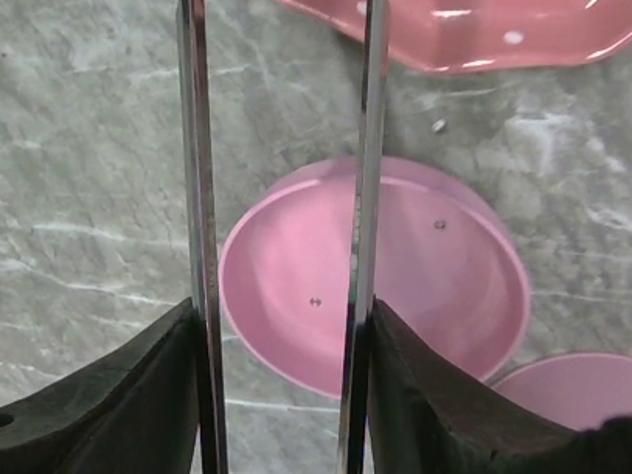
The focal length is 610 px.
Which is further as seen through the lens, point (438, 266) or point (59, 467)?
point (438, 266)

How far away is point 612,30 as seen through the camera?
0.18 m

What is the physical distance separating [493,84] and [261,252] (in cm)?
10.5

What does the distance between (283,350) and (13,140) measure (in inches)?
5.47

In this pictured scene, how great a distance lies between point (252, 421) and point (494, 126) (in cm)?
17.7

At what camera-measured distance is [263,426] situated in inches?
11.67

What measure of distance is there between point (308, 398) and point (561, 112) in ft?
0.54

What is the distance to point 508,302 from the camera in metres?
0.23

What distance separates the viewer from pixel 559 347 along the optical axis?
26.1cm

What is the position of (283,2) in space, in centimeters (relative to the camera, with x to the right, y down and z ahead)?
(-1.0, -7.2, 18.6)

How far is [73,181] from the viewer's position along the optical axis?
24.7cm

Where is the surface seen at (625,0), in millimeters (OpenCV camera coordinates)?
(93, -71, 185)

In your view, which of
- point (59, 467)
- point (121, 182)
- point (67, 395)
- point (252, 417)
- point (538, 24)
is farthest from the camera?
point (252, 417)

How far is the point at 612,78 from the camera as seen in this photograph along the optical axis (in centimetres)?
21.0

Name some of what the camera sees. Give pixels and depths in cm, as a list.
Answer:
- plate [542,5]: 19.2 cm

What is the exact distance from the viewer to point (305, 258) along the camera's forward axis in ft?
0.81

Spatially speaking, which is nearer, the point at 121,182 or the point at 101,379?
the point at 101,379

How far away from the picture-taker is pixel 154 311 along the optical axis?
0.893 feet
